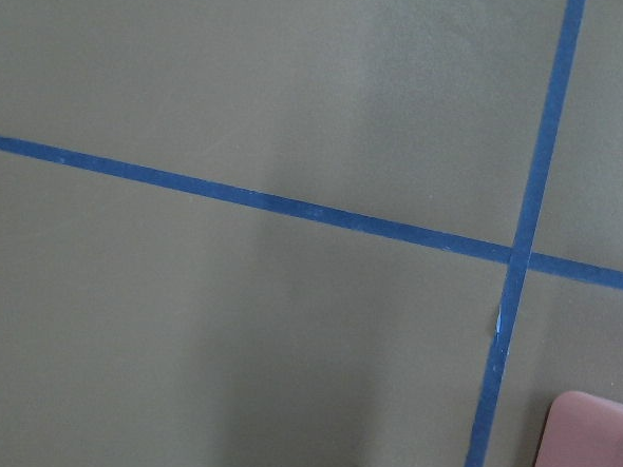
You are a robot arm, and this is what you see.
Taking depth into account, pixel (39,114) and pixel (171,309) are 0.156 metres apart.
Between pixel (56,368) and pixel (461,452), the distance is 0.249 metres.
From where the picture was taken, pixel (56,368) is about 0.305 metres away.
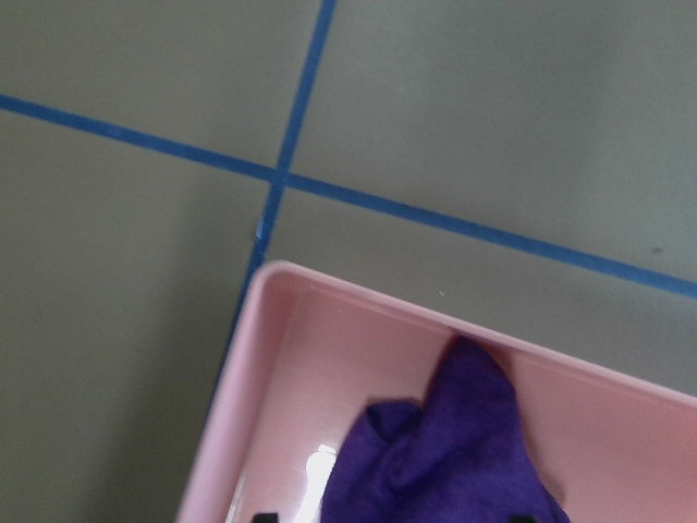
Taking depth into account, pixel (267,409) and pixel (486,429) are 0.141 metres apart.
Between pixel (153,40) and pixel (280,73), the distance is 0.097 metres.
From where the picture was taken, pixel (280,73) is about 0.358 metres away.
